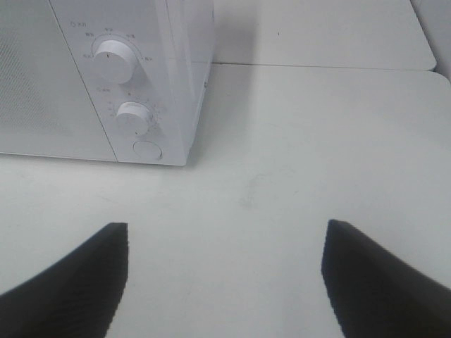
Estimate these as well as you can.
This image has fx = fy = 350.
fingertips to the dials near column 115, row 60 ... 9.3cm to the left; 3.9cm up; 22.4cm forward.
